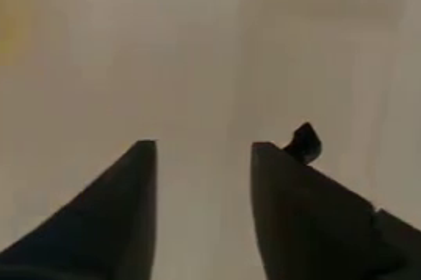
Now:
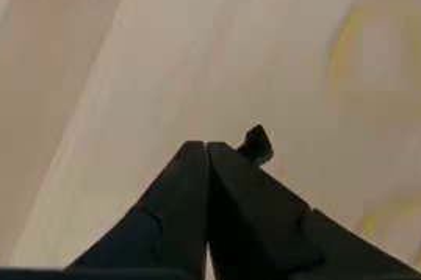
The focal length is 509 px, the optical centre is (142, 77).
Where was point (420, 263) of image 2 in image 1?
out of view
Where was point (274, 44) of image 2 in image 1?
out of view
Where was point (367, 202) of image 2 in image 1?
out of view
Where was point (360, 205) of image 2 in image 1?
out of view
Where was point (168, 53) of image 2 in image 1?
out of view
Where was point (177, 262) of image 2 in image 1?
on the gripper
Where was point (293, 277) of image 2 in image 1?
on the gripper
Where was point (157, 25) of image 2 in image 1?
out of view
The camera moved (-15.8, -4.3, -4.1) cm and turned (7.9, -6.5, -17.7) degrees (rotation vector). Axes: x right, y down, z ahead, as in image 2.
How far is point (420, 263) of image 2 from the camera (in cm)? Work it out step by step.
In image 1: out of view, so can't triangulate
Depth by eye ≈ 20.1 cm
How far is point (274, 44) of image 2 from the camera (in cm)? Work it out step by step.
In image 1: out of view, so can't triangulate
Depth by eye ≈ 21.2 cm
